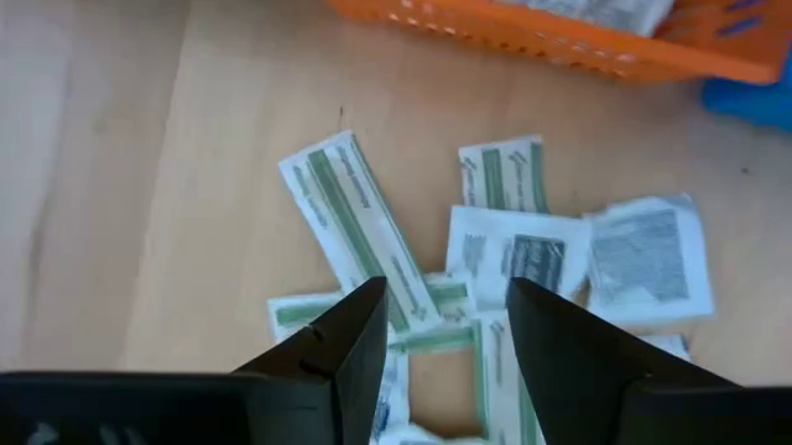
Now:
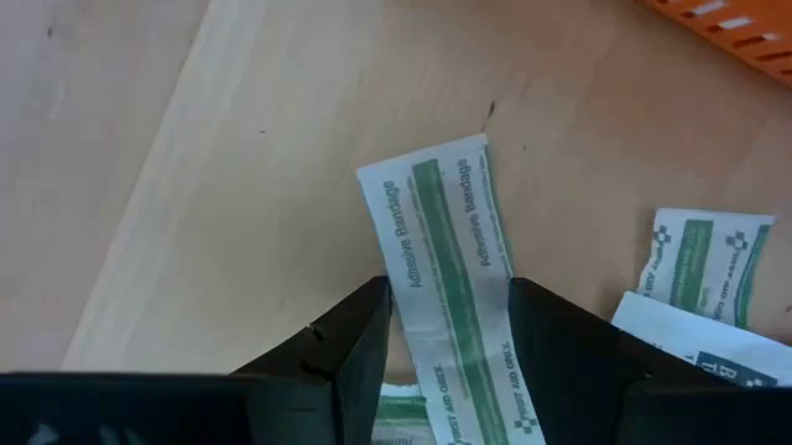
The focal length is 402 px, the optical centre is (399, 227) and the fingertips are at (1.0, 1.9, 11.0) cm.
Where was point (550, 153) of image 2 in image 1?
[387, 130]
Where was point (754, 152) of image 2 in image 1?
[512, 99]
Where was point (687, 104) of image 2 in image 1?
[459, 80]
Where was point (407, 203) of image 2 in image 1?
[310, 177]
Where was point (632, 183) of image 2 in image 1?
[439, 134]
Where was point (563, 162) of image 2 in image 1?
[396, 133]
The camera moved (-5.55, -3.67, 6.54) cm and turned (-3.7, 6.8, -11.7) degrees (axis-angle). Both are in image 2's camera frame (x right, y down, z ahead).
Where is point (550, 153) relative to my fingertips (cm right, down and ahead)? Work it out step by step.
Same point in image 1: (387, 130)
Lens distortion: small
Without the rotation = (387, 130) rotated by (3.7, -6.8, 11.7) degrees = (362, 96)
Disparity in x = 362 - 550 = -188 px
Pixels from centre = 362 - 399 = -37 px
Depth = (focal length * move right - pixels from centre * move ahead) / disparity = (402 * (-5.55) - (-37) * 6.54) / (-188) = (-2231.1 - (-241.98)) / (-188) = -1989.12 / (-188) = 10.6 cm
Right of the camera = (x - centre x) * depth / focal length = (550 - 399) * 10.6 / 402 = 4.0 cm
Down from the camera = (y - centre y) * depth / focal length = (153 - 227) * 10.6 / 402 = -2.0 cm
From the fingertips = (right, down, depth) - fingertips = (4.0, -2.0, 10.6) - (1.0, 1.9, 11.0) = (3.0, -3.9, -0.4) cm
Between the fingers? no
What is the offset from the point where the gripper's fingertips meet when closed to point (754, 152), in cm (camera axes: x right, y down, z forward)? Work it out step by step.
Same point in image 1: (512, 99)
Lens distortion: small
Without the rotation = (512, 99) rotated by (3.7, -6.8, 11.7) degrees = (490, 95)
Disparity in x = 490 - 754 = -264 px
Pixels from centre = 490 - 399 = 91 px
Depth = (focal length * move right - pixels from centre * move ahead) / disparity = (402 * (-5.55) - 91 * 6.54) / (-264) = (-2231.1 - 595.14) / (-264) = -2826.24 / (-264) = 10.7 cm
Right of the camera: about 9.6 cm
Down from the camera: about -2.0 cm
From the fingertips = (right, down, depth) - fingertips = (9.6, -2.0, 10.7) - (1.0, 1.9, 11.0) = (8.6, -3.9, -0.3) cm
Between the fingers? no
